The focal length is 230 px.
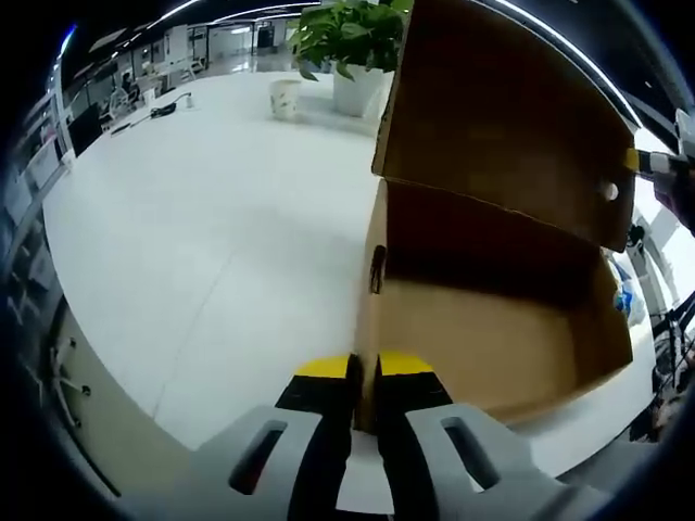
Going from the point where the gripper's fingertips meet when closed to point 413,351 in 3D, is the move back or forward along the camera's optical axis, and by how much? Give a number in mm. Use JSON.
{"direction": "forward", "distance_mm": 40}

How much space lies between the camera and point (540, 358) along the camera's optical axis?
160mm

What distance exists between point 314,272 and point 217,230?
122 millimetres

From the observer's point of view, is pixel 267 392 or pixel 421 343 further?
pixel 421 343

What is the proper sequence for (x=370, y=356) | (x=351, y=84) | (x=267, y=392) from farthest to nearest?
(x=351, y=84)
(x=267, y=392)
(x=370, y=356)

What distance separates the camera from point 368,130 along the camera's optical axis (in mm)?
418

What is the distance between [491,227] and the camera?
0.536 ft

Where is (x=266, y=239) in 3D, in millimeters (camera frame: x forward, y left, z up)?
(222, 92, 13)

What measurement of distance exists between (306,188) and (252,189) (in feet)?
0.23

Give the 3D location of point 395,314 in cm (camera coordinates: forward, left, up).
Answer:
(18.3, -3.2, -5.1)

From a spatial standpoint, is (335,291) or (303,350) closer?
(303,350)

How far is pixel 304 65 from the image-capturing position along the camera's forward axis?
396 mm

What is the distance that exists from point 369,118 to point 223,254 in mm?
437

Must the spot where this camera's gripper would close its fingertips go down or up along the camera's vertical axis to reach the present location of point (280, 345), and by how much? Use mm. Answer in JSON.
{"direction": "down", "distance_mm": 22}

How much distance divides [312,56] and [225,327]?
53.7cm

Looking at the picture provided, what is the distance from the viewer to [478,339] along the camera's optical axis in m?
0.17

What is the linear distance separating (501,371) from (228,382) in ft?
0.73

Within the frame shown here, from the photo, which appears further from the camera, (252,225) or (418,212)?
(252,225)

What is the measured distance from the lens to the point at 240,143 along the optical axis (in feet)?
1.10

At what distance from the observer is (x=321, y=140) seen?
1.199 feet

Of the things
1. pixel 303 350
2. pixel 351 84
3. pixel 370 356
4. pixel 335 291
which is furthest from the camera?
pixel 351 84

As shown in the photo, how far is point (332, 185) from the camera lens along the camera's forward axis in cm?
28.9

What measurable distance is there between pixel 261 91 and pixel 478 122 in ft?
2.39

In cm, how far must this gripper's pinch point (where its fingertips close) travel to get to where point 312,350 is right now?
5.8

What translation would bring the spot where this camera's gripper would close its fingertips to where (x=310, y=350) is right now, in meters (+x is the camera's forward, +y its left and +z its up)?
(0.040, 0.034, -0.025)

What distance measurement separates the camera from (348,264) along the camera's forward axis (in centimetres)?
21.8

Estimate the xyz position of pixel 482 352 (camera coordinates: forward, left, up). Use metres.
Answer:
(0.164, -0.108, -0.086)
